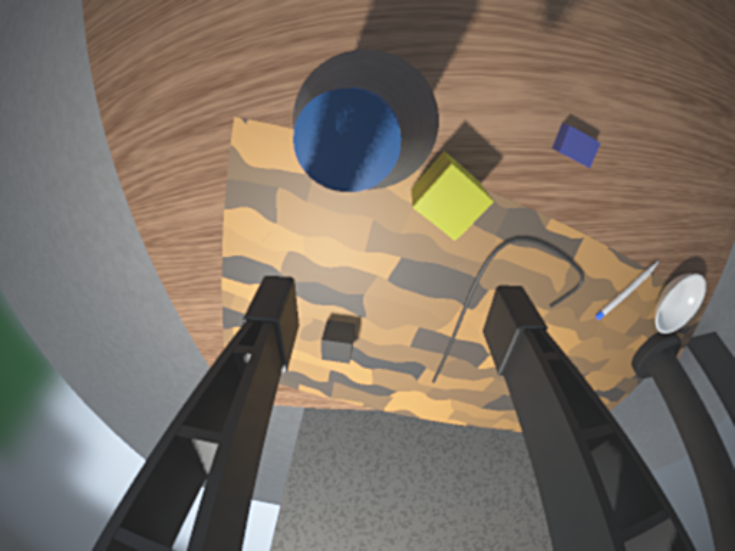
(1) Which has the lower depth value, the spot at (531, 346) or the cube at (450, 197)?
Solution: The spot at (531, 346)
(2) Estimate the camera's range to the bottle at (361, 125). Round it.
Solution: Approximately 8 cm
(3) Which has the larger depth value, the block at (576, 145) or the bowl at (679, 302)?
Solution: The bowl
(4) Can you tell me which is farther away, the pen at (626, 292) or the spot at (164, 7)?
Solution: The pen at (626, 292)
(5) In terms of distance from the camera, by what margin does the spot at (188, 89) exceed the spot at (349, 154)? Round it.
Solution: Approximately 13 cm
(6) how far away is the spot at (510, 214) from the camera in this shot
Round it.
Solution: Approximately 26 cm
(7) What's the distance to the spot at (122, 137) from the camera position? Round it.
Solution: Approximately 24 cm
